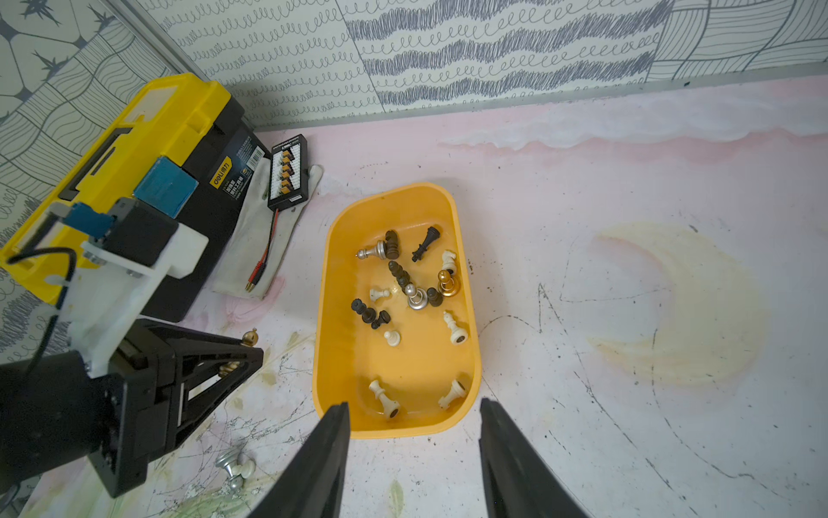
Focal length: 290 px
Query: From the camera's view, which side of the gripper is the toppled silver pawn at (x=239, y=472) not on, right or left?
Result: Right.
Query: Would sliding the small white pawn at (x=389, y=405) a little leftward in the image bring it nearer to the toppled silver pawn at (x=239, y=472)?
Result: Yes.
